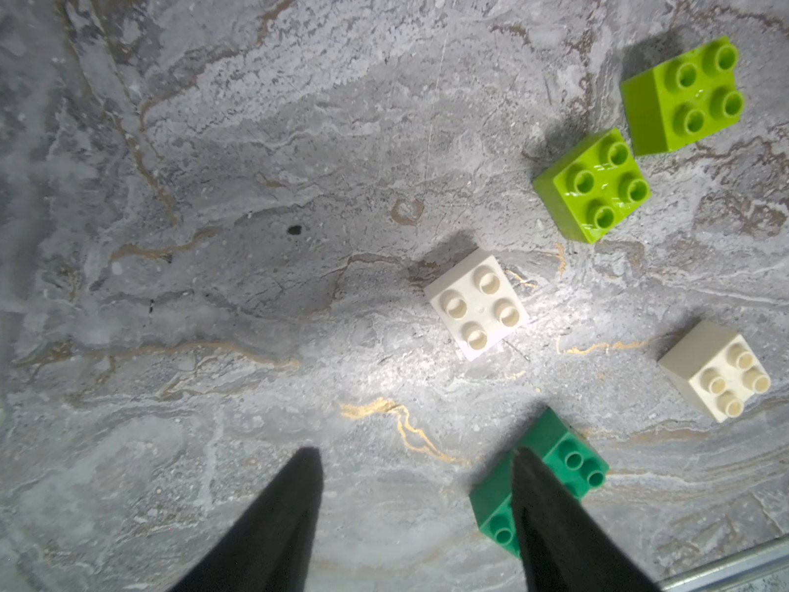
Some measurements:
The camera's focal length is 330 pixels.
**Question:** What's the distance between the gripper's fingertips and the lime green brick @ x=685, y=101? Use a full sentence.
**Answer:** The distance from the fingertips to the lime green brick @ x=685, y=101 is 16.2 centimetres.

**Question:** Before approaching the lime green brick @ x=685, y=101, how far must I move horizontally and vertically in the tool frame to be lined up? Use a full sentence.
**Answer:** In the gripper's own frame, pointing the fingers straight at the lime green brick @ x=685, y=101 calls for a shift of 10.5 centimetres right and 8.9 centimetres up.

